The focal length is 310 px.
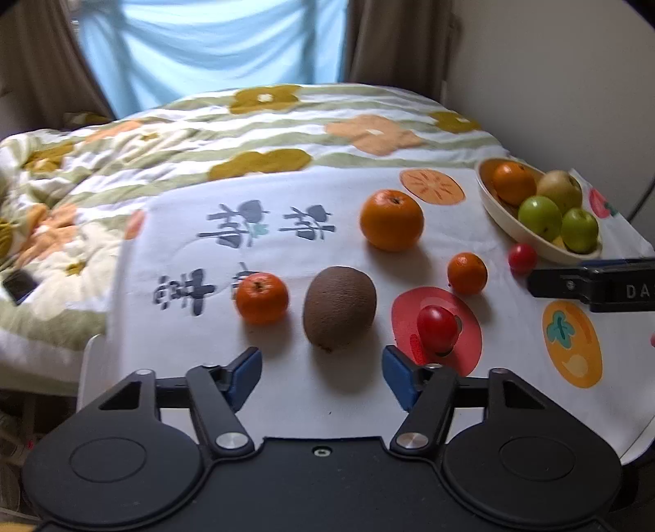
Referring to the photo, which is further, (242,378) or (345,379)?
(345,379)

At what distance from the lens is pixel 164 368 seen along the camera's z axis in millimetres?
192

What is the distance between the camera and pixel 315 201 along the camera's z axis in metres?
0.315

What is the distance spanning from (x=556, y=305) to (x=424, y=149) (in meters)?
0.692

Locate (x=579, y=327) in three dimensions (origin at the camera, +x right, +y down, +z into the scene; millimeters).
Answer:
(263, 44, 227)

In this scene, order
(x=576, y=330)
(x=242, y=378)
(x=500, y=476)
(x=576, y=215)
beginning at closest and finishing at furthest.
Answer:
(x=500, y=476) < (x=242, y=378) < (x=576, y=330) < (x=576, y=215)

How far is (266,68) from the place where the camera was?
4.007 ft

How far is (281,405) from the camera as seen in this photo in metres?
0.184

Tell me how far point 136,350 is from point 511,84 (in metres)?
1.385

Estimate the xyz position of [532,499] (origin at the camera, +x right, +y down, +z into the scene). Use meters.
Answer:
(0.039, 0.040, 0.036)

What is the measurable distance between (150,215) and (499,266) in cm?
37.3

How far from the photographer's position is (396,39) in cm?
107.0

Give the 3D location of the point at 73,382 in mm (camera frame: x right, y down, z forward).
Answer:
(-459, 180, 401)

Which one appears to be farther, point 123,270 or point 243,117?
point 243,117

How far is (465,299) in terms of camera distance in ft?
0.799

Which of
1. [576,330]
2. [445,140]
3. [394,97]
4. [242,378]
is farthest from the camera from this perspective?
[394,97]

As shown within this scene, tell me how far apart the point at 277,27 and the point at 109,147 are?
3.202 ft

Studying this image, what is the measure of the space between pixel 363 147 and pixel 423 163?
0.548ft

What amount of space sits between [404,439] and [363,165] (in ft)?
2.362

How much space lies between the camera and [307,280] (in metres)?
0.249

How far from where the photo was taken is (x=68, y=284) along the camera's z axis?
1.474 feet

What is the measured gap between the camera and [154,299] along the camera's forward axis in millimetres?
227

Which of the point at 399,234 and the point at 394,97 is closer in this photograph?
the point at 399,234
